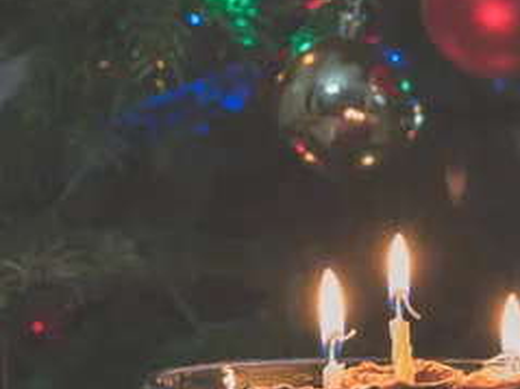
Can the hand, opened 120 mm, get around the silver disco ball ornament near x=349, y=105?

yes

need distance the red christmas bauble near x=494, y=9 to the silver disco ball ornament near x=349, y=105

72 mm

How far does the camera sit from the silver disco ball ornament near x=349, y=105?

1101 mm

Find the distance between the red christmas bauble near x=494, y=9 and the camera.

1087 mm

